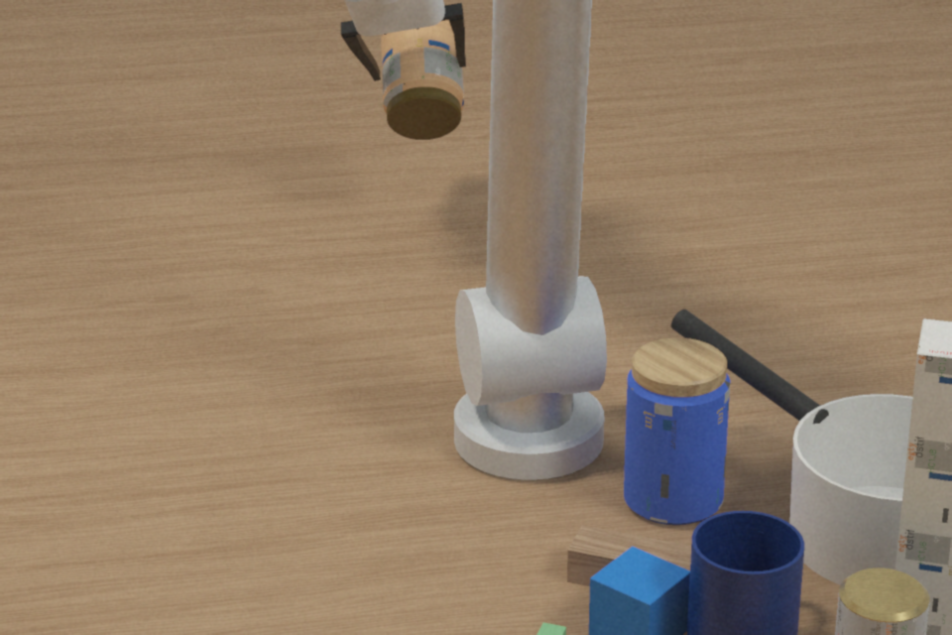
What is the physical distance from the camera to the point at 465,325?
200.8cm

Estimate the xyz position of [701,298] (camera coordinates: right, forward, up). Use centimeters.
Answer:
(23.3, 232.0, 2.0)

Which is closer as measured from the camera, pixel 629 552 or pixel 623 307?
pixel 629 552

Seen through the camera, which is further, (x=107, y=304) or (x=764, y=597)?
(x=107, y=304)

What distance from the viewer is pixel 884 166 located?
102.62 inches

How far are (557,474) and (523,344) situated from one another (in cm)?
13.0

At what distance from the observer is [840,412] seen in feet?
6.41

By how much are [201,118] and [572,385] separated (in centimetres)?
90.2

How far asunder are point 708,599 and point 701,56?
4.284 feet

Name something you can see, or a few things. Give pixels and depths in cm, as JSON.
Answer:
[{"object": "cube", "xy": [639, 596], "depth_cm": 175.7}]

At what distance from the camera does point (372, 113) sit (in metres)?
2.75

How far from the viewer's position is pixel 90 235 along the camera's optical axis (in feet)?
8.05

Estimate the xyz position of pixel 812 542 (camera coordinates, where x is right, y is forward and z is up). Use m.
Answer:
(0.281, 1.877, -0.187)

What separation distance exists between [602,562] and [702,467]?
0.437 feet

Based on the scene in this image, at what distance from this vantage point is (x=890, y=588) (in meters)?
1.66

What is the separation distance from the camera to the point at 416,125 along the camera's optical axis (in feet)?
7.75

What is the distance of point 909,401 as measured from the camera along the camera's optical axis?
195.3 cm
